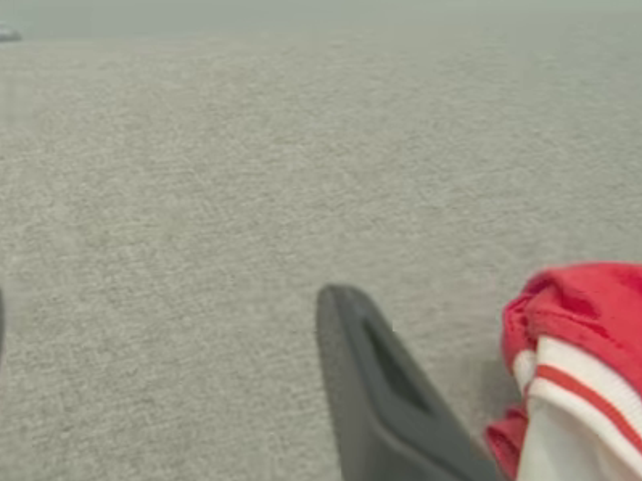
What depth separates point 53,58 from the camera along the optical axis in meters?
0.354

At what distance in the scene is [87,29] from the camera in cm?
71.1

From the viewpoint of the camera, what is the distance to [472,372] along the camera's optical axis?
227 mm

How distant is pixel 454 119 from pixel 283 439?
0.203m

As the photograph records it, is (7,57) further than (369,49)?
No

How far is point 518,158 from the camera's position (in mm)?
339

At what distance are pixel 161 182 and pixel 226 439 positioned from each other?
0.109m

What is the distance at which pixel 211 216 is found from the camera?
256mm

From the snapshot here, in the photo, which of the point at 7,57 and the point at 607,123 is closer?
the point at 7,57

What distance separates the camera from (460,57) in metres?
0.434

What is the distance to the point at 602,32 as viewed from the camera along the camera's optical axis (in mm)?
530

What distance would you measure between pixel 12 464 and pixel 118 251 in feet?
0.270

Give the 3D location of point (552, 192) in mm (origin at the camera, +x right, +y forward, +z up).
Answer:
(84, 320, 18)

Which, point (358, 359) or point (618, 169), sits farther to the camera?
point (618, 169)

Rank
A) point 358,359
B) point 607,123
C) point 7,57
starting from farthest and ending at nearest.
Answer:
1. point 607,123
2. point 7,57
3. point 358,359

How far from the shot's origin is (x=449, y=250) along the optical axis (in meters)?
0.272

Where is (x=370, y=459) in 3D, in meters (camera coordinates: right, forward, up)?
(0.005, 0.086, -0.023)

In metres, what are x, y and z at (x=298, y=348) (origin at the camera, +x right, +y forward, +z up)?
(-0.006, 0.218, -0.029)

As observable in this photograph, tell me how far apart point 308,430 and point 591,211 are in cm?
16.6

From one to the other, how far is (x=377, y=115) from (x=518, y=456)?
0.179 meters

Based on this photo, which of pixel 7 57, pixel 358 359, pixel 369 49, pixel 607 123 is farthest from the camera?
pixel 369 49

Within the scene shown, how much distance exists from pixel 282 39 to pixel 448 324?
8.95 inches

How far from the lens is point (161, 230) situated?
24.4cm
